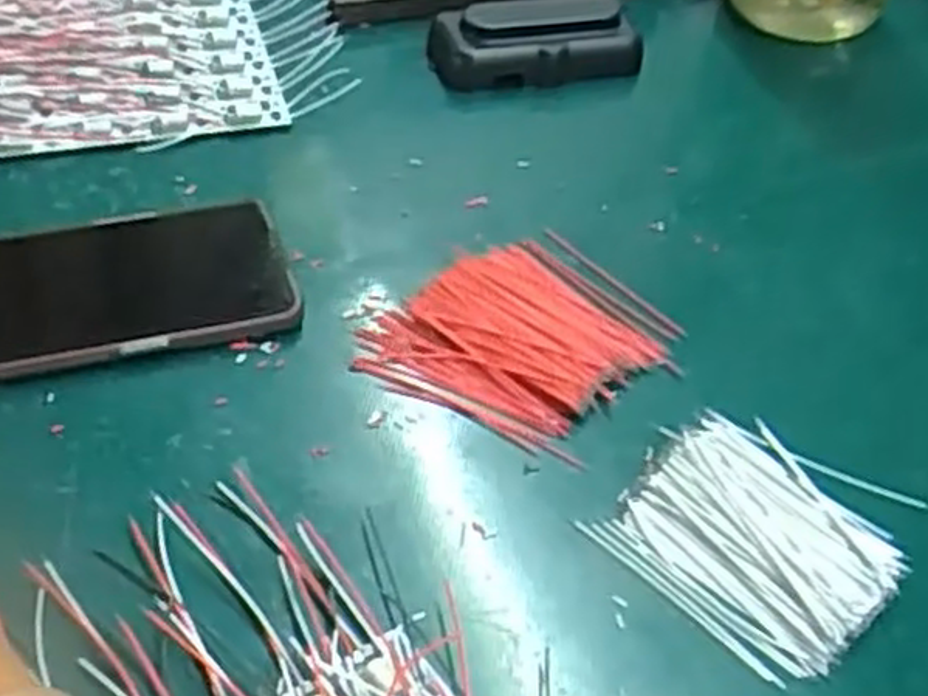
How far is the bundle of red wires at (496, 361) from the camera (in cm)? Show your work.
Edge pixels: (352, 367), (679, 333)
Real span: about 13.1 cm
Span in the image = sqrt((679 - 352)^2 + (367 - 333)^2) = 329 px
Focal length: about 1090 px
Distance from the camera = focal length * real span / span in the image = 1090 * 13.1 / 329 = 43.4 cm
